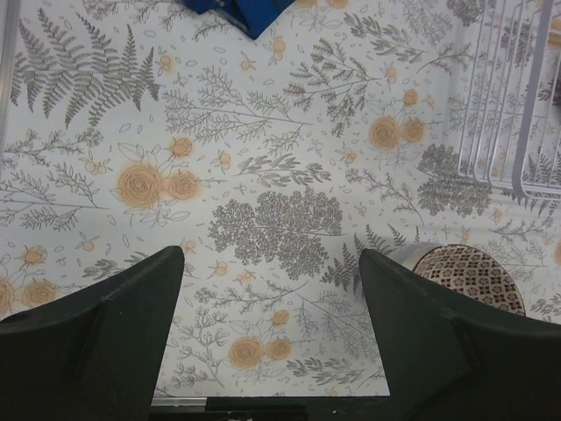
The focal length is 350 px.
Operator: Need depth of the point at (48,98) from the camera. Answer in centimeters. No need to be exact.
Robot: 31 centimeters
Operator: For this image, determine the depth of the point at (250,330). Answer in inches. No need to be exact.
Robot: 16 inches
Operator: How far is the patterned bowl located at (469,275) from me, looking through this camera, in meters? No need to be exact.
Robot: 0.37 meters
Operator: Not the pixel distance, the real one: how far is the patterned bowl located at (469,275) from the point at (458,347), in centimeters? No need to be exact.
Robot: 34 centimeters
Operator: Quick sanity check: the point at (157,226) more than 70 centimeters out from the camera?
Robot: no
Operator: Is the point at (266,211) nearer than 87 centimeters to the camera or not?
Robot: yes
